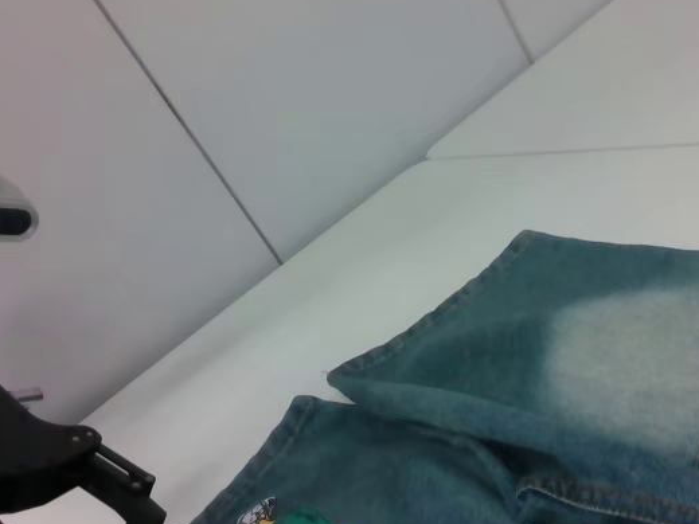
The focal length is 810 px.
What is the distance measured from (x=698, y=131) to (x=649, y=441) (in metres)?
0.32

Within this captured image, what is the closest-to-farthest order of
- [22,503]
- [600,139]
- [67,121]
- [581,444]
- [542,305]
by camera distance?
[581,444], [22,503], [542,305], [600,139], [67,121]

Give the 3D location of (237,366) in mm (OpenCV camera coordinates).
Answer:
(-96, 89, 699)

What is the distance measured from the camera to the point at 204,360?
2.471 feet

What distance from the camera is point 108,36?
2.606 feet

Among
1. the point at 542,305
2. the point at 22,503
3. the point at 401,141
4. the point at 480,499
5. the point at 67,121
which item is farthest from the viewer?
the point at 401,141

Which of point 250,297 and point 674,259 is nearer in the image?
point 674,259

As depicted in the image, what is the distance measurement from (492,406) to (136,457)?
1.209ft

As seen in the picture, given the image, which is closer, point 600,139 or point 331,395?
point 331,395

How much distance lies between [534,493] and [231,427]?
0.32m

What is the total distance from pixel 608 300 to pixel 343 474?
0.579 feet

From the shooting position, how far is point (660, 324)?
0.41 metres

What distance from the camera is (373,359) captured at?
0.55 metres

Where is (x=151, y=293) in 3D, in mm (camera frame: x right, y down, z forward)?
(-203, 32, 841)

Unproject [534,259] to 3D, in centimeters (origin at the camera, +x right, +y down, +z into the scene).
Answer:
(12.2, -0.1, 53.5)

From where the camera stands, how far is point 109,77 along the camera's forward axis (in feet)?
2.62

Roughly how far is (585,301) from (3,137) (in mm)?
565

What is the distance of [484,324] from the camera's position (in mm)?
499

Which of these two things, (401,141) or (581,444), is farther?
(401,141)

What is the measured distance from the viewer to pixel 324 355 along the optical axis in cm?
61.7

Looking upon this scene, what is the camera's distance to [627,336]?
16.36 inches

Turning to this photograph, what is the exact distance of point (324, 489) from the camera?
0.45m

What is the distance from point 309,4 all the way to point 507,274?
45.2 centimetres
